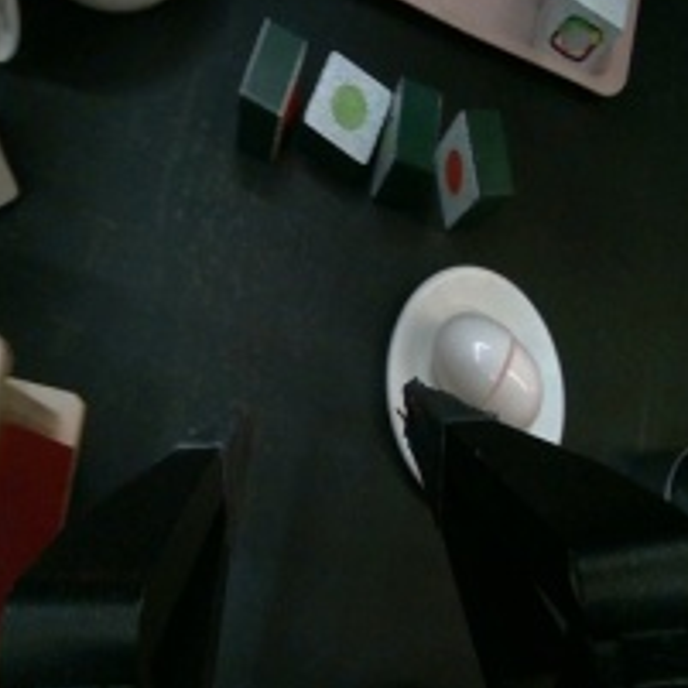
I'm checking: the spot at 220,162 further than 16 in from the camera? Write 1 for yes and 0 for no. 0
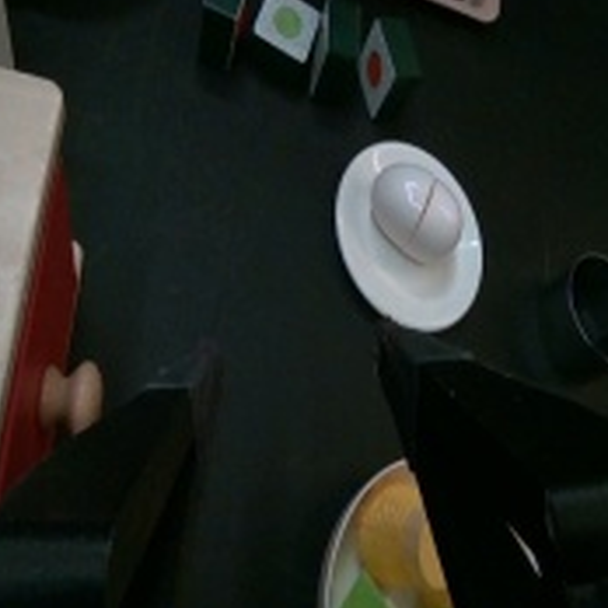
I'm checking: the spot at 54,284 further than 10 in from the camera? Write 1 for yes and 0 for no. 0
